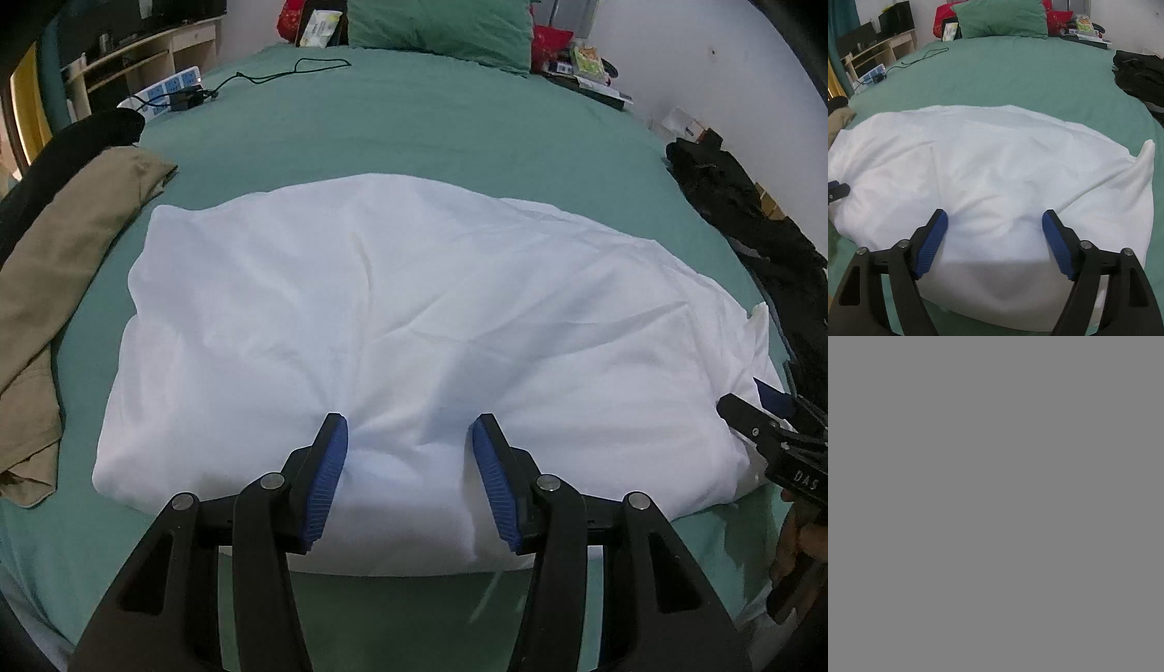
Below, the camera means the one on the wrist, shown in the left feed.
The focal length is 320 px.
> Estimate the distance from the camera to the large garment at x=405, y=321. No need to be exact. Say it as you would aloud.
one hundred forty-one millimetres
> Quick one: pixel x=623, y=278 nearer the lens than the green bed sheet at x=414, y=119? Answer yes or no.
yes
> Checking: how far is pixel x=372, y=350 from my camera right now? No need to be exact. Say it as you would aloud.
one hundred thirty-two millimetres
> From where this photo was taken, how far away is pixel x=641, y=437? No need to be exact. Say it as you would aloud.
one hundred nineteen millimetres
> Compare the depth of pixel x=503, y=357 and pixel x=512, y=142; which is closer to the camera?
pixel x=503, y=357
